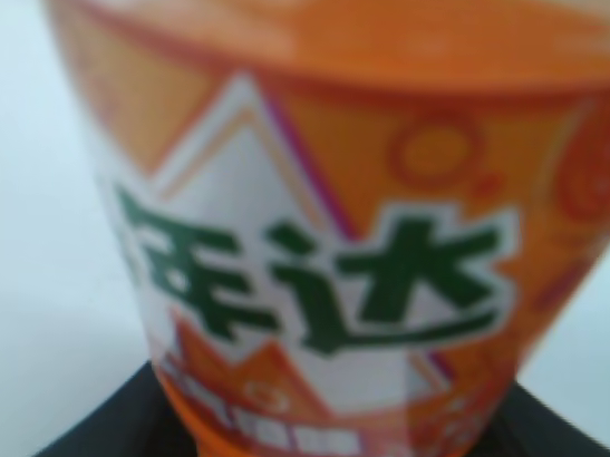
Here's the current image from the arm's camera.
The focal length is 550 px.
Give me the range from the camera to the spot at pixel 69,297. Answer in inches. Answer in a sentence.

Measured from the camera, the spot at pixel 69,297 is 7.7 in away.

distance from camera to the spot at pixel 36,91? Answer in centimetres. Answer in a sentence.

The distance from the camera to the spot at pixel 36,91 is 25.2 cm.

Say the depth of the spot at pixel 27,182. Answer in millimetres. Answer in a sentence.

In camera coordinates, the spot at pixel 27,182 has a depth of 224 mm.

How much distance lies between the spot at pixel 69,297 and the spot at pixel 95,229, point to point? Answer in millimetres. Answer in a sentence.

The real-world distance between the spot at pixel 69,297 and the spot at pixel 95,229 is approximately 29 mm.

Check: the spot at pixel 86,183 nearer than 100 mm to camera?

Nope

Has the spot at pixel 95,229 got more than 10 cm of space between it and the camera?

Yep

